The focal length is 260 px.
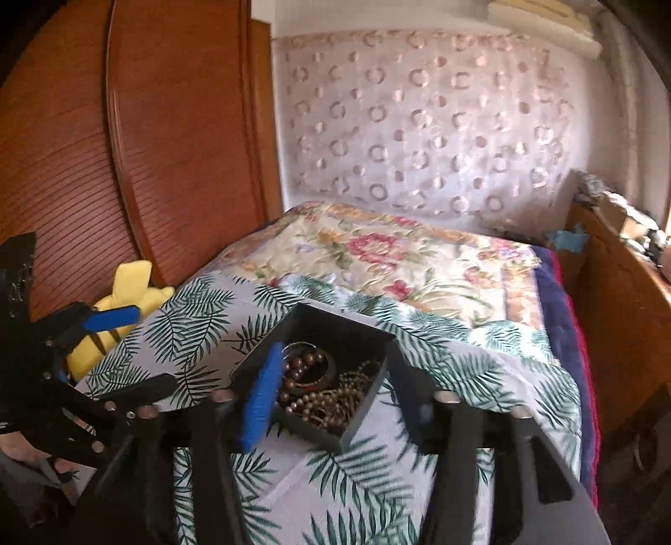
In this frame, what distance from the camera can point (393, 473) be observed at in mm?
190

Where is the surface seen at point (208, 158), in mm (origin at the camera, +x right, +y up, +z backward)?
(-542, 534, -922)

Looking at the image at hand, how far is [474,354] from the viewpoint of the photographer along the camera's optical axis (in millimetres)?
291

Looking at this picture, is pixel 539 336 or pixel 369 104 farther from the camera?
pixel 369 104

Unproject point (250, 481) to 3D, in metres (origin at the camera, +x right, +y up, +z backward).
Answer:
(-0.081, -0.193, -0.186)

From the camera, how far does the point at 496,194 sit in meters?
1.56

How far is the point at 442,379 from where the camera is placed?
27.0 centimetres

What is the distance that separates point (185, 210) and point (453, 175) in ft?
5.70

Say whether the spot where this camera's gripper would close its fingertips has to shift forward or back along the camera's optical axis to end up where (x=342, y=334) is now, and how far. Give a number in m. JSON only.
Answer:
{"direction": "forward", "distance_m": 0.162}

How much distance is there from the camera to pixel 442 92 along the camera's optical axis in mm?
1319

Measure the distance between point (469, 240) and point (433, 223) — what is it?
2.794 ft

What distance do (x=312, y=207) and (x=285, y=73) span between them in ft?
4.58

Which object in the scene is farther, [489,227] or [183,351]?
[489,227]

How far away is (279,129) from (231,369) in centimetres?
225.2

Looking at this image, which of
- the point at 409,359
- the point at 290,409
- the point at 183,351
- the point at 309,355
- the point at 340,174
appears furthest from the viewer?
the point at 340,174

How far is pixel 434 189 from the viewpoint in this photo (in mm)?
1773

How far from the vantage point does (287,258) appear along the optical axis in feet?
3.29

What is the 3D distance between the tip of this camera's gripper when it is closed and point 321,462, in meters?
0.16

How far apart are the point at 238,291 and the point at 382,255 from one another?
2.400 ft

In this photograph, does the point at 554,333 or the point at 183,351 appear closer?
the point at 183,351

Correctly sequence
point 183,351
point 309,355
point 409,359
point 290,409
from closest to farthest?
point 290,409 → point 309,355 → point 409,359 → point 183,351

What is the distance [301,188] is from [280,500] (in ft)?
7.66

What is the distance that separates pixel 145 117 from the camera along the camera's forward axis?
579mm

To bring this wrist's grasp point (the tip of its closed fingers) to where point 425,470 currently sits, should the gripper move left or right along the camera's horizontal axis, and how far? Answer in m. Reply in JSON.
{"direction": "right", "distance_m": 0.085}

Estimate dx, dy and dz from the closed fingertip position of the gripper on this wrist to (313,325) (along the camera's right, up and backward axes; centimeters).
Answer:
(-2.6, -1.5, -17.7)

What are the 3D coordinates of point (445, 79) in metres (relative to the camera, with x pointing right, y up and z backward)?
(0.768, 1.404, -1.248)

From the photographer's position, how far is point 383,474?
190 mm
